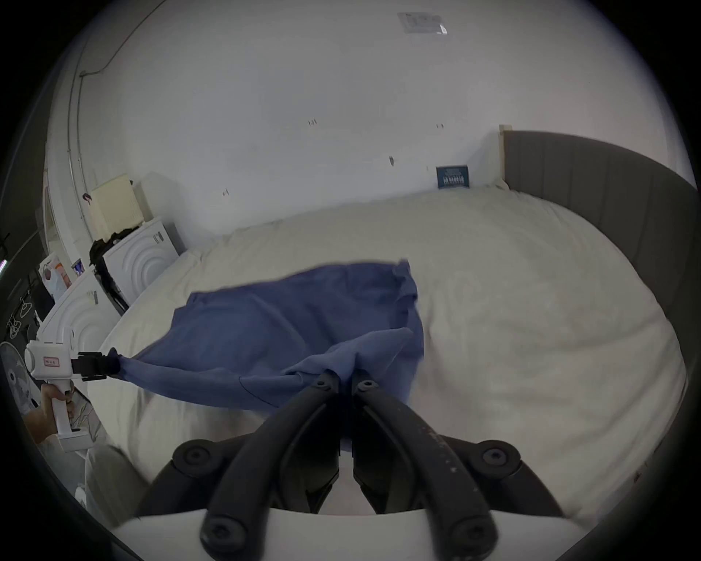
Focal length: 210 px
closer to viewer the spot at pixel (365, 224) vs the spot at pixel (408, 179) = spot at pixel (365, 224)
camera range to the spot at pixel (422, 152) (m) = 0.86
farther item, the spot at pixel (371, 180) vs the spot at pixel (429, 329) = spot at pixel (371, 180)
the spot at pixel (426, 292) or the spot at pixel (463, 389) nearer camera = spot at pixel (463, 389)
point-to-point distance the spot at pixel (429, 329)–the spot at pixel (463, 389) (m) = 0.10
